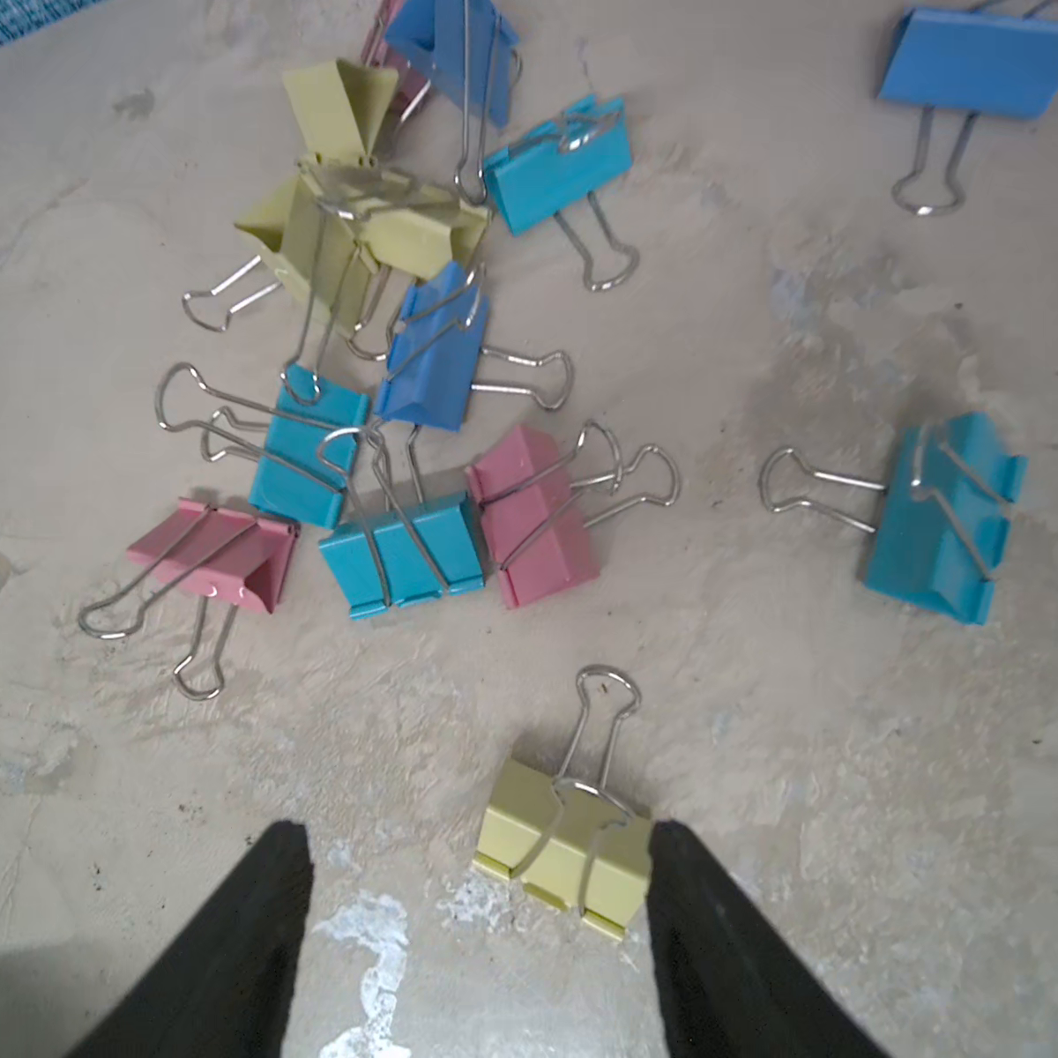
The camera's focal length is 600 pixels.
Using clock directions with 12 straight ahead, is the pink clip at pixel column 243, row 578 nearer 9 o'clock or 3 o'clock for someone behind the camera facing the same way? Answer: 9 o'clock
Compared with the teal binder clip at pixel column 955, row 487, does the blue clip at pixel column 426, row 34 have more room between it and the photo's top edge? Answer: no
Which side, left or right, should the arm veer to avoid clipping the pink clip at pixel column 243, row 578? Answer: right
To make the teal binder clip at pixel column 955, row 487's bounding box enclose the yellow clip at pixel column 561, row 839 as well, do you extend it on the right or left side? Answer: left
